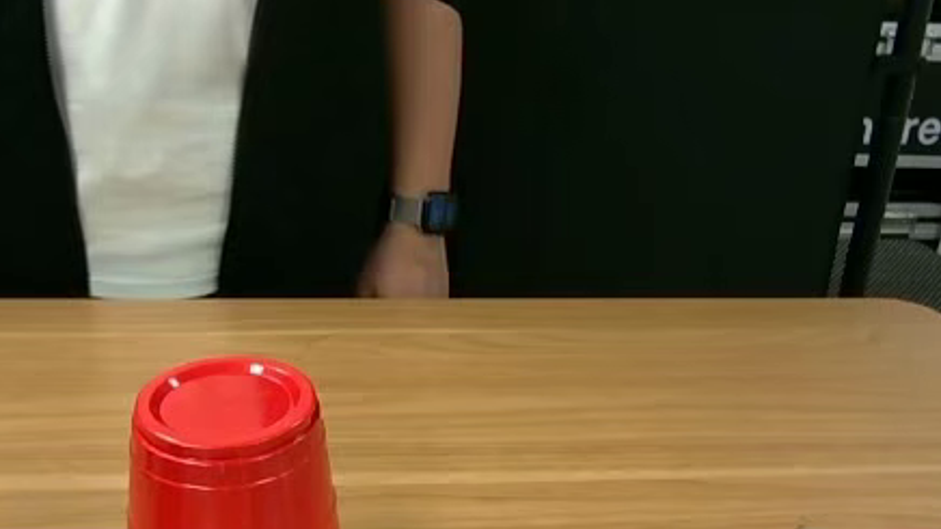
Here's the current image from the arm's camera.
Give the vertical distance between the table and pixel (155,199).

around 6.6 cm

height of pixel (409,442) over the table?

around 0.0 cm

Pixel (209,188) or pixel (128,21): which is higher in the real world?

pixel (128,21)

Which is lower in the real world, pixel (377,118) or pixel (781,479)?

pixel (781,479)

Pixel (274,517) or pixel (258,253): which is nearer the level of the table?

pixel (258,253)

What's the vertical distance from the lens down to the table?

around 26.1 cm

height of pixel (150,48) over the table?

around 18.3 cm

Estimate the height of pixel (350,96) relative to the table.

around 14.2 cm

